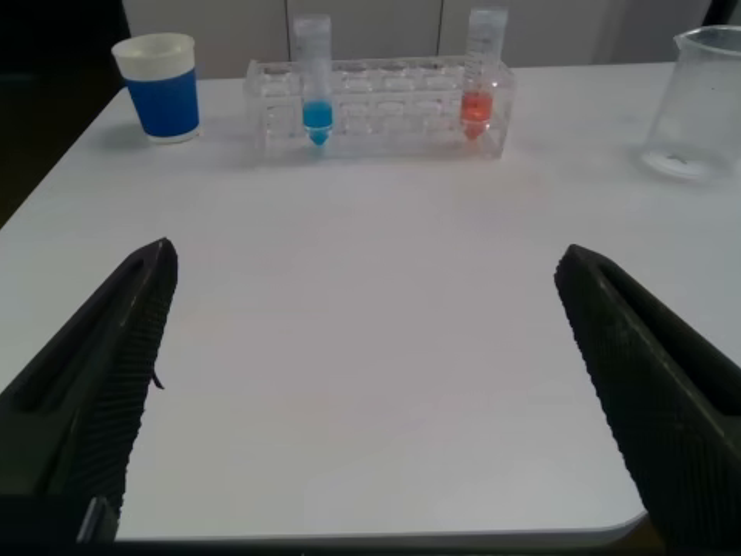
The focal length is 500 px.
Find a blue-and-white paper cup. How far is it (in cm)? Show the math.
Location: (172, 105)
Edges: (152, 35), (159, 141)
Size in the image = √((159 − 152)² + (141 − 35)²) = 106 px
Real size ≈ 10.5 cm
Distance from the camera = focal length × real size ÷ size in the image = 500 × 10.5 ÷ 106 = 49.5 cm
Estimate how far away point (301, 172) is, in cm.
46.2
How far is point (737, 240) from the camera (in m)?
0.363
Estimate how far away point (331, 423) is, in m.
0.260
